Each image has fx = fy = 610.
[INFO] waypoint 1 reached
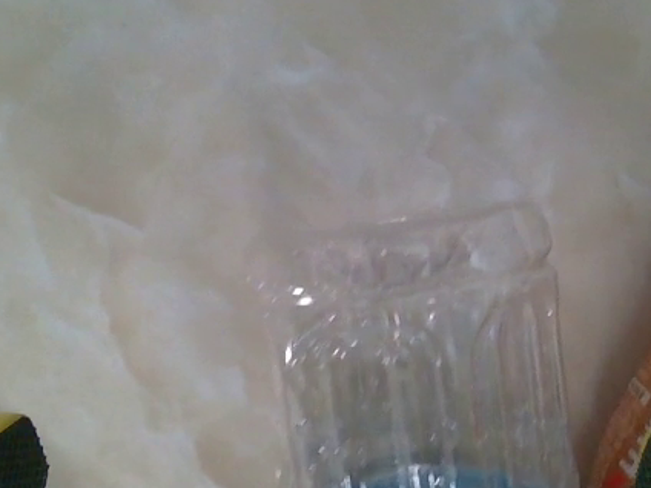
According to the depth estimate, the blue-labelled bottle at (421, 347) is 0.166 meters from the camera.
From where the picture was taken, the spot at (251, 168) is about 0.157 meters away.
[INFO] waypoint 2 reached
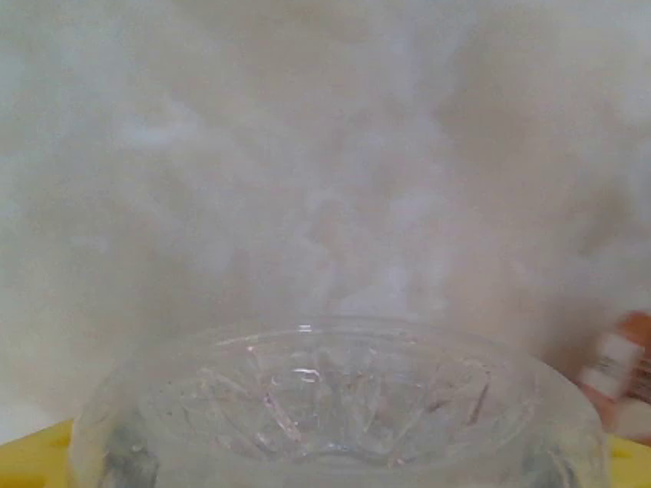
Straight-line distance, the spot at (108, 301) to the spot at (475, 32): 0.109 meters.
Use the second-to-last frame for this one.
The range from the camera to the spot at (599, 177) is 0.169 meters.
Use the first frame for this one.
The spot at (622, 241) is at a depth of 0.172 meters.
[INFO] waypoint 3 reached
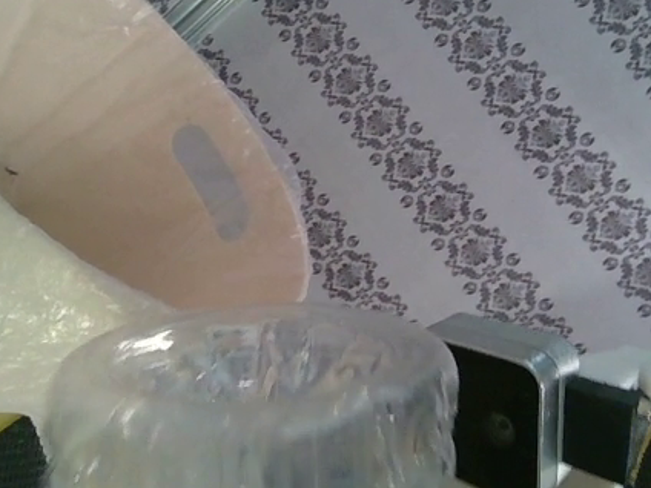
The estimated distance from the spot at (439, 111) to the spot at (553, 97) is 0.118 meters.
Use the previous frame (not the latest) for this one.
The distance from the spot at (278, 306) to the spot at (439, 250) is 0.043 meters.
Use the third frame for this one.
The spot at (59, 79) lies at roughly 0.384 meters from the camera.
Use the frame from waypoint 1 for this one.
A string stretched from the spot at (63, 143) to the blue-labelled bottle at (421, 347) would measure 0.107 meters.
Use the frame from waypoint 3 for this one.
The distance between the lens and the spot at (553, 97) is 0.619 meters.
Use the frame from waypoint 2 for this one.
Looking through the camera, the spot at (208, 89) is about 0.131 meters away.
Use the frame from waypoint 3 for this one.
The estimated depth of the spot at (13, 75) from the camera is 0.374 meters.
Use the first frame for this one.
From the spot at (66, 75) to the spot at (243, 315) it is 0.075 meters.
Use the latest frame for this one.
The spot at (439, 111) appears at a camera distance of 0.653 meters.
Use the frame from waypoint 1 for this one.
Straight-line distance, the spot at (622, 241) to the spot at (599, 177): 0.020 meters.
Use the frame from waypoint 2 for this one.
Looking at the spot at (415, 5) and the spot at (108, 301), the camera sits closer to the spot at (108, 301).
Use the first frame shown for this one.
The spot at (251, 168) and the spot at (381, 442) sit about 0.079 meters from each other.
